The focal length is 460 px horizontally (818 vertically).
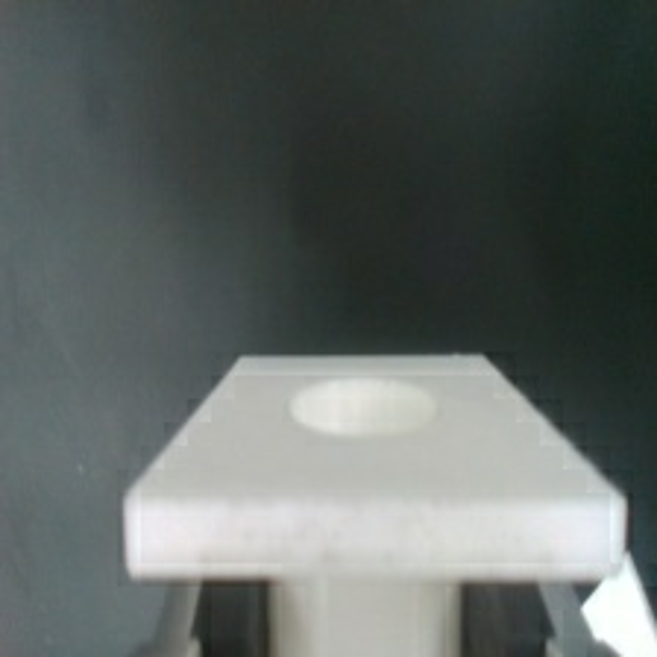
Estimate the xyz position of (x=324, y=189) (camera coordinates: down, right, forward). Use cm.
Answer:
(-2.2, -0.3, 13.4)

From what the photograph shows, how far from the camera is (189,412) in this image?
140 millimetres

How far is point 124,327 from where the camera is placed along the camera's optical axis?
135 millimetres

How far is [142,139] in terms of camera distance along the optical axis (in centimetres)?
12.9

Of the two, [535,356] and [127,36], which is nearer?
[127,36]

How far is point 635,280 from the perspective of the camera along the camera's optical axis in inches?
5.66

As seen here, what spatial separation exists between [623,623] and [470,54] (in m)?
0.123

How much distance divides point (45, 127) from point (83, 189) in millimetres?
13

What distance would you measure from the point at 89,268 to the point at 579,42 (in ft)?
0.473

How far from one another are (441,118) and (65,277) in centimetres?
11.0

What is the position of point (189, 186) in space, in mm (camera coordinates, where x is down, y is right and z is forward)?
(-22, -41, 131)

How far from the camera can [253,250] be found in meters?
0.135

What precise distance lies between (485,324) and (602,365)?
1.55 inches

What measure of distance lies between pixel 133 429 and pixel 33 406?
1.12 inches

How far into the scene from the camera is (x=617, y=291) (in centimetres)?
14.4

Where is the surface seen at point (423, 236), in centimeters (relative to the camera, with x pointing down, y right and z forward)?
(-1.5, 2.7, 13.7)

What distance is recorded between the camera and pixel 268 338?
0.138 meters

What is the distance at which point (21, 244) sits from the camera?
130 mm

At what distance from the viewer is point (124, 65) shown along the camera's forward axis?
0.126 meters
